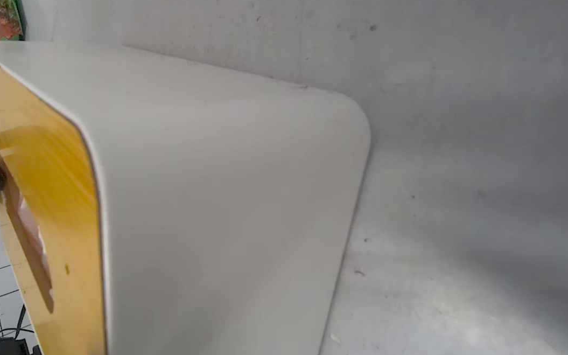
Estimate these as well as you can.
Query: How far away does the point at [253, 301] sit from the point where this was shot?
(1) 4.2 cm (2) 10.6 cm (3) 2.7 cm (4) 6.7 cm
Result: (2)
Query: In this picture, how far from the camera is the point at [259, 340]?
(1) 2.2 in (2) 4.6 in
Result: (2)
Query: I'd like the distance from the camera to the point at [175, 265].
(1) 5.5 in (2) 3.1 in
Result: (2)
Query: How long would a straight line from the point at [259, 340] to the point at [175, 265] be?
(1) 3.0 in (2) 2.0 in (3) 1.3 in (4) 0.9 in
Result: (2)
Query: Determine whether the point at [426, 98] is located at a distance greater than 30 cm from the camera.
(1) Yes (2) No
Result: (2)
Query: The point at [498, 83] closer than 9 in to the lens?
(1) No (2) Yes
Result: (2)
